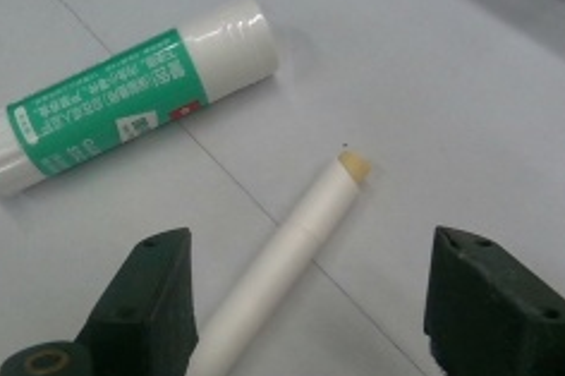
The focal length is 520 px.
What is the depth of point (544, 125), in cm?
15.9
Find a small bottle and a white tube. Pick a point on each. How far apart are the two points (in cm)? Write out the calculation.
Small bottle: pixel (211, 56), depth ~ 15.4 cm
White tube: pixel (245, 307), depth ~ 14.0 cm
Gap in the image plane ~ 7.3 cm
Depth gap = 15.4 - 14.0 = 1.4 cm
Distance = sqrt(gap in the image plane**2 + depth gap**2) = sqrt(7.3**2 + 1.4**2) = 7.4 cm
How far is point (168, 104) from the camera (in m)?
0.16
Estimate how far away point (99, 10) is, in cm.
19.6
